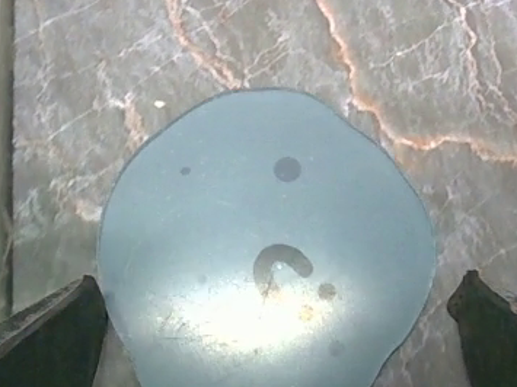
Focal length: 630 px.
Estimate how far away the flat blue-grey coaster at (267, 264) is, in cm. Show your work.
Physical size ≈ 8.2 cm
Edges: (130, 356), (398, 168)
Size in pixels = sqrt((398 - 130)^2 + (356 - 168)^2) = 327 px
Distance from the camera = focal length * physical size / size in pixels = 630 * 8.2 / 327 = 15.8 cm
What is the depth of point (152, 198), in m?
0.162
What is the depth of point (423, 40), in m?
0.176
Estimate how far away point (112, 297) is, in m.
0.155
